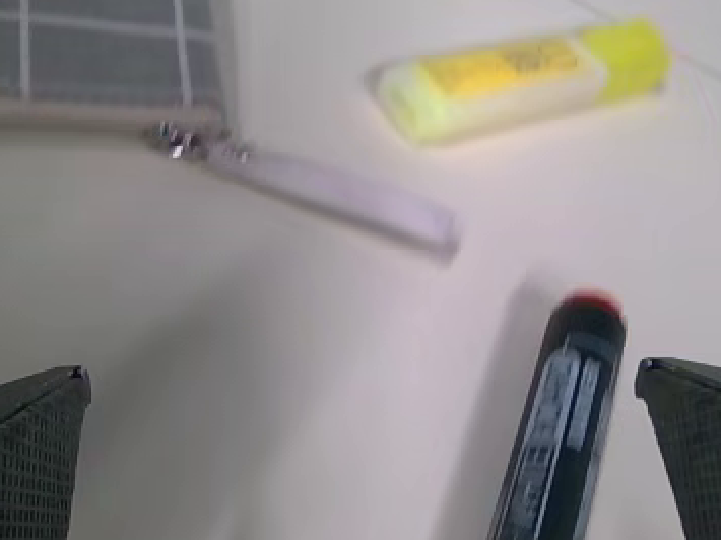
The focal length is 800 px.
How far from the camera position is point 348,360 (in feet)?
0.611

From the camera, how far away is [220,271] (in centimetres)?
18.8

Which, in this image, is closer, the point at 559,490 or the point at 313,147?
the point at 559,490

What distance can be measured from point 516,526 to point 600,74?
16.7cm

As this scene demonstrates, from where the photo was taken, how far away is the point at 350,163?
226mm

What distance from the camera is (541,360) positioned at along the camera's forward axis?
0.182 m

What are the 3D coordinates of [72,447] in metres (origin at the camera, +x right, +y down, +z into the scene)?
(-0.034, 0.021, 0.091)

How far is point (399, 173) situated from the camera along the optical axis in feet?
0.753

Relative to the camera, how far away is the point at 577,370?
6.97 inches

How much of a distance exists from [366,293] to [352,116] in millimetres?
62

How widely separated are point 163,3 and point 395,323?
99 mm

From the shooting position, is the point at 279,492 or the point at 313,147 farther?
the point at 313,147

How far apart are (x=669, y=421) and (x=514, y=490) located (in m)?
0.064

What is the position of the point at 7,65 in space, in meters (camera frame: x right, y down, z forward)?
(-0.079, -0.046, 0.177)

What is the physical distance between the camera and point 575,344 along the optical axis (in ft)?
0.596

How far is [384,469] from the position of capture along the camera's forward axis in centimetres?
17.2

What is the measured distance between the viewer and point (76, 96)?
181 mm

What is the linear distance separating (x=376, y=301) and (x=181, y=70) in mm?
74

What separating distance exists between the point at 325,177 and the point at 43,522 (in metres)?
0.144

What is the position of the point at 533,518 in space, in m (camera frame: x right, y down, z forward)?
(0.033, 0.047, 0.152)
